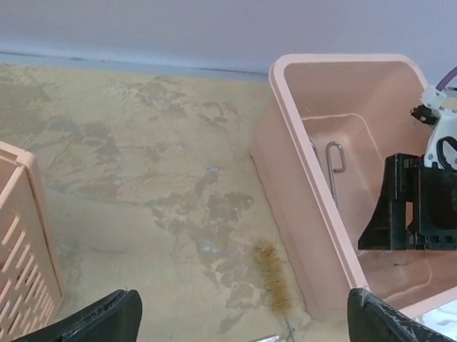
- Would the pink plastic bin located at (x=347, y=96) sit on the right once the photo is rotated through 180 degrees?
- no
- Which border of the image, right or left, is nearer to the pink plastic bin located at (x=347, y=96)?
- right
